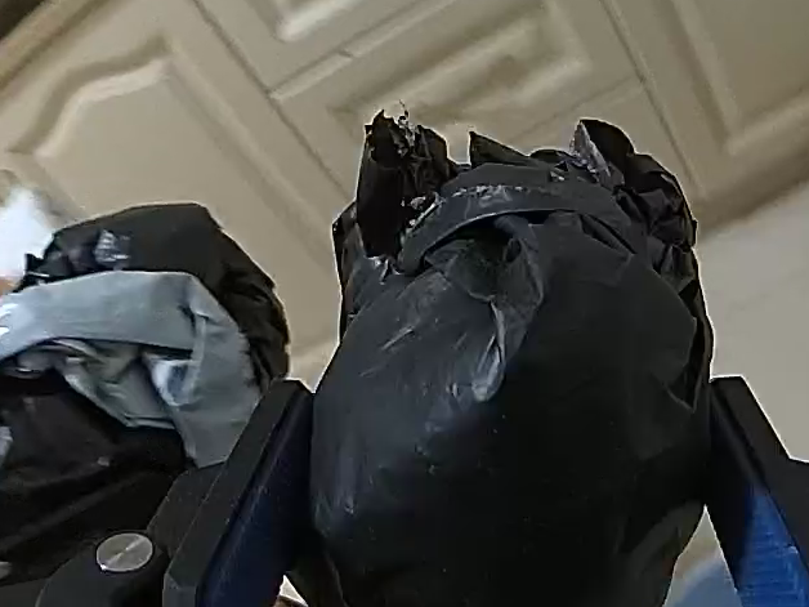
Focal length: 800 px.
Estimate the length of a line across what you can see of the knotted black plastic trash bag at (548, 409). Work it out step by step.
True size ≈ 5.5 cm
Opposite edges: (321, 380), (710, 430)
Size in the image = √((710 − 321)² + (430 − 380)²) = 392 px
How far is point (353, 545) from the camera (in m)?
0.09
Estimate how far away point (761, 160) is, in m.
1.05
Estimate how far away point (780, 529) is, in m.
0.08
